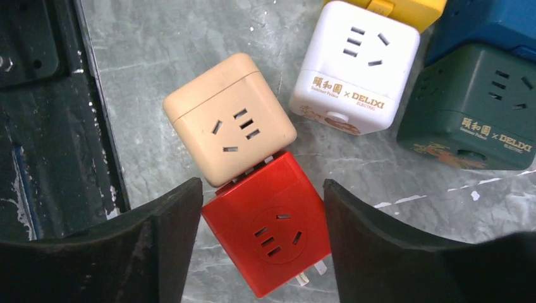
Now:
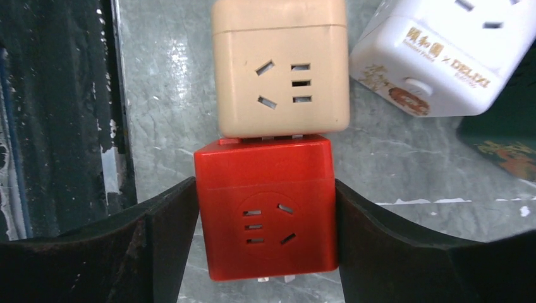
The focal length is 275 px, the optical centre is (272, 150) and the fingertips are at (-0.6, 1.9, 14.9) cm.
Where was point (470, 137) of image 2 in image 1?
[405, 143]
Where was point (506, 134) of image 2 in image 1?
[423, 137]
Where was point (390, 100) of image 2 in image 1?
[332, 126]
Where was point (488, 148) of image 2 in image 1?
[420, 149]
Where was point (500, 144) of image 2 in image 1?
[424, 145]
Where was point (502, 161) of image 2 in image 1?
[436, 157]
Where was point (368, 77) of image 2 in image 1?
[306, 113]
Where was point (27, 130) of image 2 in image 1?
[44, 208]
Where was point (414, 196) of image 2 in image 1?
[376, 201]
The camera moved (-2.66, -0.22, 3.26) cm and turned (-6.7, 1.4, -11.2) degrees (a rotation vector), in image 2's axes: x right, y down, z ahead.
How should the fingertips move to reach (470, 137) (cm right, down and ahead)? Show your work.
Match in image 1: (405, 143)
Lens distortion: small
Without the rotation = (405, 143) rotated by (6.7, -1.4, 11.2) degrees = (399, 136)
Disparity in x = 399 - 470 = -71 px
Pixels from centre = 399 - 272 = 127 px
Depth = (focal length * move right - pixels from centre * move ahead) / disparity = (275 * (-2.66) - 127 * 3.26) / (-71) = (-731.5 - 414.02) / (-71) = -1145.52 / (-71) = 16.1 cm
Right of the camera = (x - centre x) * depth / focal length = (470 - 272) * 16.1 / 275 = 11.6 cm
Down from the camera = (y - centre y) * depth / focal length = (137 - 150) * 16.1 / 275 = -0.8 cm
Offset = (right, down, depth) - fingertips = (11.6, -0.8, 16.1) - (-0.6, 1.9, 14.9) = (12.2, -2.7, 1.2) cm
Between the fingers? no
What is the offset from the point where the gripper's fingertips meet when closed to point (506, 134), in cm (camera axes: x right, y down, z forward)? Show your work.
Match in image 1: (423, 137)
Lens distortion: small
Without the rotation = (423, 137) rotated by (6.7, -1.4, 11.2) degrees = (418, 134)
Disparity in x = 418 - 506 = -88 px
Pixels from centre = 418 - 272 = 146 px
Depth = (focal length * move right - pixels from centre * move ahead) / disparity = (275 * (-2.66) - 146 * 3.26) / (-88) = (-731.5 - 475.96) / (-88) = -1207.46 / (-88) = 13.7 cm
Right of the camera ≈ 11.8 cm
Down from the camera ≈ -0.8 cm
Offset = (right, down, depth) - fingertips = (11.8, -0.8, 13.7) - (-0.6, 1.9, 14.9) = (12.4, -2.7, -1.2) cm
Between the fingers? no
